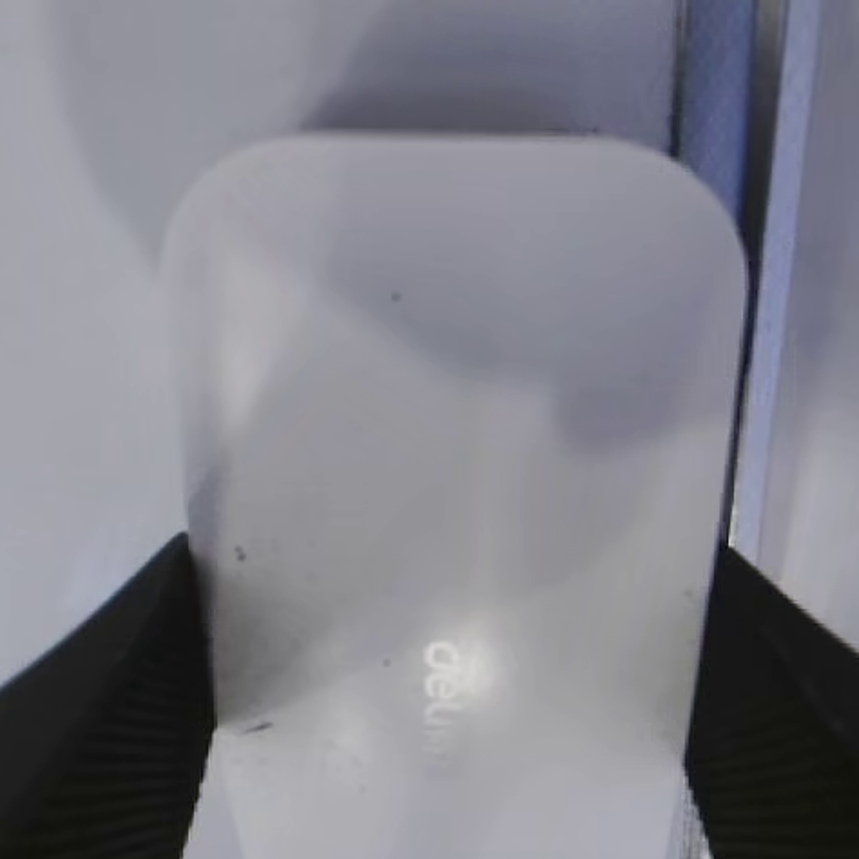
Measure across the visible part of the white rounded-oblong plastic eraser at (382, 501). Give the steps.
Physical size: about 6.2 cm
Edge pixels: (191, 501), (722, 501)
Size in the image = 722 - 191 = 531 px
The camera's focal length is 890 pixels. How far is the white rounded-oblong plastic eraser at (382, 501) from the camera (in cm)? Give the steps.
Depth = focal length * physical size / size in the image = 890 * 6.2 / 531 = 10.4 cm
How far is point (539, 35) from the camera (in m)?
0.122
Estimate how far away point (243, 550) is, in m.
0.106
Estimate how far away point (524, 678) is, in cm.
11.1
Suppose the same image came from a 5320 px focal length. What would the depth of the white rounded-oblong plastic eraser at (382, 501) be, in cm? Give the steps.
Depth = focal length * physical size / size in the image = 5320 * 6.2 / 531 = 62.1 cm
